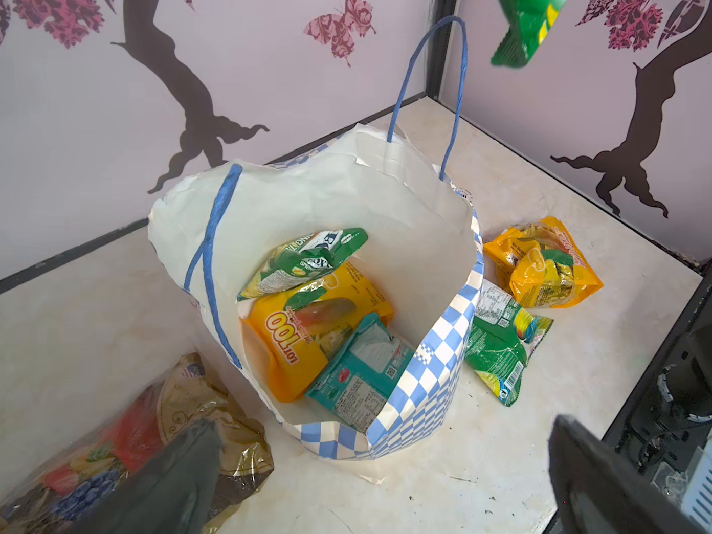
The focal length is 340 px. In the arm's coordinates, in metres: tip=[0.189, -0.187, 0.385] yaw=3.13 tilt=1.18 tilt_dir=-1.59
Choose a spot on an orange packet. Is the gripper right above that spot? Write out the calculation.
Orange packet: at (303, 334)
Where the gripper would land: (367, 529)
Offset right in the image ≈ -0.090 m
Offset up in the image ≈ 0.191 m
Image right, in the arm's axes = (cos(yaw), sin(yaw)) = (cos(3.13), sin(3.13)) = (-1.000, 0.012)
Image up, in the arm's axes = (-sin(yaw), cos(yaw)) = (-0.012, -1.000)
Move = offset right × image right + offset up × image up = -0.090 × (-1.000, 0.012) + 0.191 × (-0.012, -1.000) = (0.088, -0.192) m
Goal = tip + move = (0.189, -0.187) + (0.088, -0.192) = (0.277, -0.379) m
Length of the move = √(0.088² + (-0.192)²) = 0.211 m
Lined up (within 0.02 m)? 0.211 ≥ 0.02, so no
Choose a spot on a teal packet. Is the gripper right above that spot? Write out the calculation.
Teal packet: at (361, 371)
Where the gripper would land: (367, 529)
Offset right in the image ≈ -0.012 m
Offset up in the image ≈ 0.153 m
Image right, in the arm's axes = (cos(yaw), sin(yaw)) = (cos(3.13), sin(3.13)) = (-1.000, 0.012)
Image up, in the arm's axes = (-sin(yaw), cos(yaw)) = (-0.012, -1.000)
Move = offset right × image right + offset up × image up = -0.012 × (-1.000, 0.012) + 0.153 × (-0.012, -1.000) = (0.010, -0.153) m
Goal = tip + move = (0.189, -0.187) + (0.010, -0.153) = (0.199, -0.340) m
Length of the move = √(0.010² + (-0.153)²) = 0.153 m
Lined up (within 0.02 m)? 0.153 ≥ 0.02, so no
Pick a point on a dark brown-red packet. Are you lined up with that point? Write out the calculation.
Dark brown-red packet: at (138, 445)
Where the gripper would land: (367, 529)
Offset right in the image ≈ -0.239 m
Offset up in the image ≈ 0.059 m
Image right, in the arm's axes = (cos(yaw), sin(yaw)) = (cos(3.13), sin(3.13)) = (-1.000, 0.012)
Image up, in the arm's axes = (-sin(yaw), cos(yaw)) = (-0.012, -1.000)
Move = offset right × image right + offset up × image up = -0.239 × (-1.000, 0.012) + 0.059 × (-0.012, -1.000) = (0.238, -0.062) m
Goal = tip + move = (0.189, -0.187) + (0.238, -0.062) = (0.427, -0.249) m
Length of the move = √(0.238² + (-0.062)²) = 0.246 m
Lined up (within 0.02 m)? 0.246 ≥ 0.02, so no
